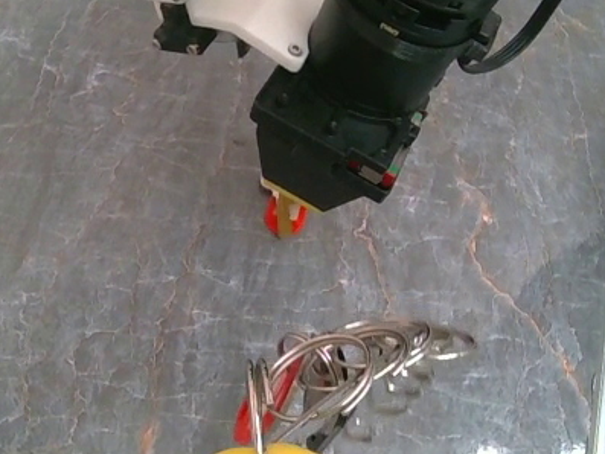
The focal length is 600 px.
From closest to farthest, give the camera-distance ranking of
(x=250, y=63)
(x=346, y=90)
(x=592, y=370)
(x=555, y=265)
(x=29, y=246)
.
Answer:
1. (x=346, y=90)
2. (x=29, y=246)
3. (x=592, y=370)
4. (x=555, y=265)
5. (x=250, y=63)

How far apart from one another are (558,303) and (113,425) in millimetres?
245

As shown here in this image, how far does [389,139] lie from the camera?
0.25 m

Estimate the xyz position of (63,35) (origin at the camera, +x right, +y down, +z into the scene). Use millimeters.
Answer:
(-158, -126, 389)

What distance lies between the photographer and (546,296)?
1.125 ft

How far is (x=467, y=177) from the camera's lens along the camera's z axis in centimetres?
38.5

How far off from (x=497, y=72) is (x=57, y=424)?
0.38m

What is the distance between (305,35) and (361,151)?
0.05 metres

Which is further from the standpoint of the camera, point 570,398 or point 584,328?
point 584,328

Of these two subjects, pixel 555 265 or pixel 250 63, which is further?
pixel 250 63

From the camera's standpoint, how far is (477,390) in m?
0.30

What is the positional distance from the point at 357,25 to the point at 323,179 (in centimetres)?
8.0

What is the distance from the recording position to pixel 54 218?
0.31 meters

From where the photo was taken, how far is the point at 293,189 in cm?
30.0

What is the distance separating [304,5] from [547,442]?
232mm

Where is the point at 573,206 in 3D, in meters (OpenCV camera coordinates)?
(0.169, -0.012, 0.389)

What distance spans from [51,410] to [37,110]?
0.18 metres

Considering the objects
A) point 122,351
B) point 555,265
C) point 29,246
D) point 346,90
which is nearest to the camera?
point 346,90

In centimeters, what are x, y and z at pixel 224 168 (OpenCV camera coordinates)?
(-4.6, -3.4, 35.0)

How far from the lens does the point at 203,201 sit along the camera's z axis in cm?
33.3

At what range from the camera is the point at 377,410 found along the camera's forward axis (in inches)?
11.13

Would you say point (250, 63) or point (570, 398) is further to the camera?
point (250, 63)

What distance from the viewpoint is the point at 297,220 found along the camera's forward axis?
1.075 feet
